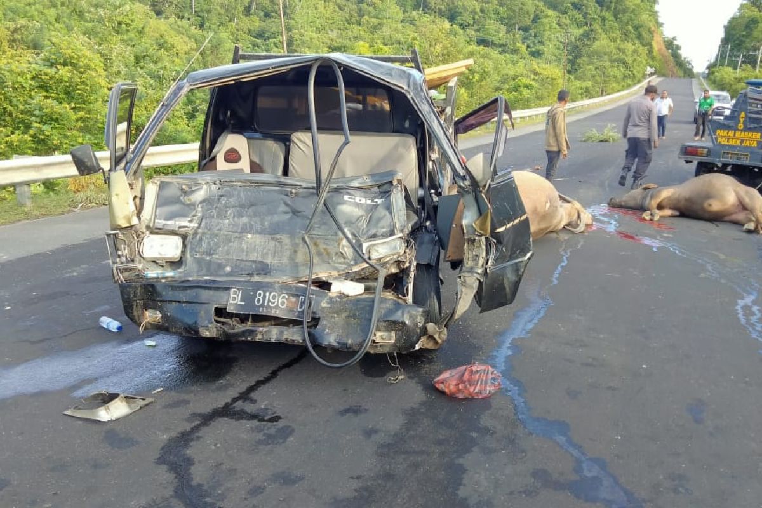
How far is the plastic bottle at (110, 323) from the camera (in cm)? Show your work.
Edges: (98, 319), (122, 330)
True span ≈ 19.9 cm
Apparent span = √((122 - 98)² + (330 - 319)²) = 26 px
Focal length ≈ 670 px
Depth = focal length × true span / apparent span = 670 × 19.9 / 26 = 512.8 cm
